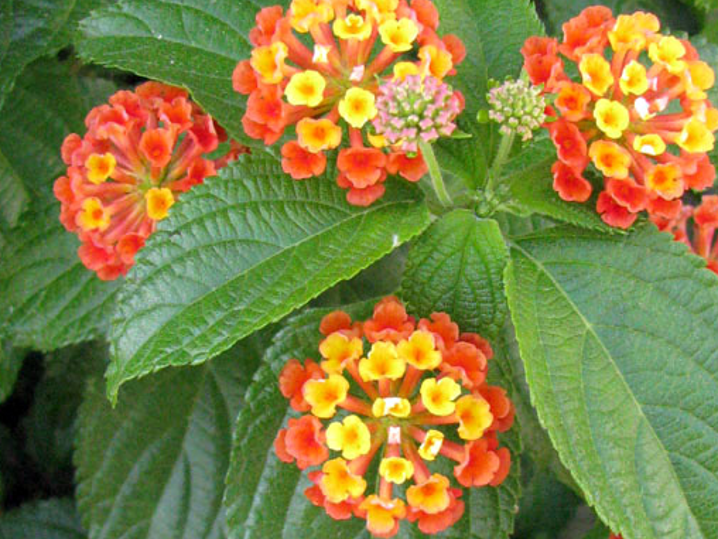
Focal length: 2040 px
- How far is the spot at (687,511) located from the yellow and orange bloom at (625,113) in centimetres?
- approx. 6.4 centimeters
- Distance, the spot at (664,154) to the spot at (633,258) in centimetres?
- approx. 1.8 centimeters
- How far back from the lens is the spot at (455,333) in centimetres?
- approx. 33.4 centimeters
